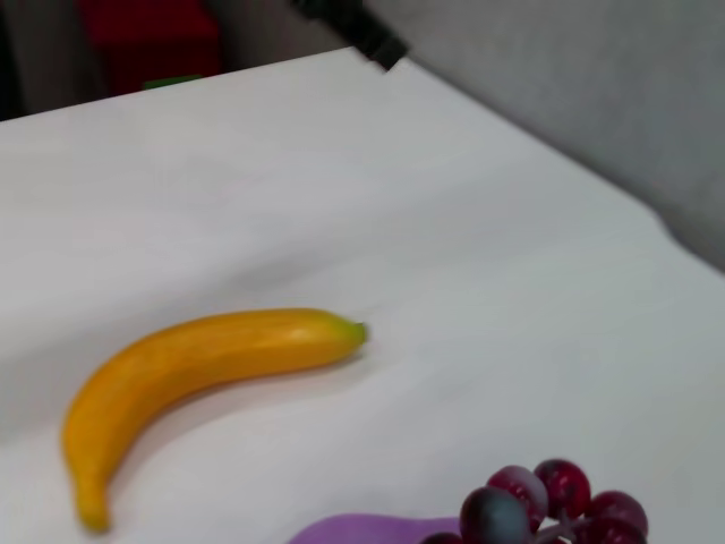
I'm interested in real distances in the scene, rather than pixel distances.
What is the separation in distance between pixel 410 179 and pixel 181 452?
0.317m

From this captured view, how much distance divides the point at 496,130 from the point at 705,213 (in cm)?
20.6

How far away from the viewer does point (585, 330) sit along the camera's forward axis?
47.2cm

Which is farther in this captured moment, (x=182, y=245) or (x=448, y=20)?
(x=448, y=20)

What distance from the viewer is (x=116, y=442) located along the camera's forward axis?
0.357m

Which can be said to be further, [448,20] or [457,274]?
[448,20]

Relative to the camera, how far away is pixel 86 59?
150.9 centimetres

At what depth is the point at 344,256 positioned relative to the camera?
51.1 cm

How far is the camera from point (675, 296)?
0.507m

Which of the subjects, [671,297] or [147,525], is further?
[671,297]

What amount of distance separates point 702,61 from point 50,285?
49.4 cm

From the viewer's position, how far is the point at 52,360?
0.418 m

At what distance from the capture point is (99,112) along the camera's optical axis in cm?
64.1

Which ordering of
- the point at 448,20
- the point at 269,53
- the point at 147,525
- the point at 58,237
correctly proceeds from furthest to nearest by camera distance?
1. the point at 269,53
2. the point at 448,20
3. the point at 58,237
4. the point at 147,525

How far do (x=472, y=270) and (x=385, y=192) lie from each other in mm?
115

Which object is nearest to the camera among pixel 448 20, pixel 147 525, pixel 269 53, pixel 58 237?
pixel 147 525

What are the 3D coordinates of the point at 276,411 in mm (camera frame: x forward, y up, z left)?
(401, -81, 54)

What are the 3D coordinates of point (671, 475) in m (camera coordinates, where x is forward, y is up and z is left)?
(0.392, -0.114, -0.170)

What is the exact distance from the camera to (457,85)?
73.0cm

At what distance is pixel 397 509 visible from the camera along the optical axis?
1.186 ft

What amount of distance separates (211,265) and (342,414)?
15.9 centimetres

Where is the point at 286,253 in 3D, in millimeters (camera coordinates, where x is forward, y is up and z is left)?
(510, 15, 63)

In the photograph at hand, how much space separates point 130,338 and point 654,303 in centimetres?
36.3
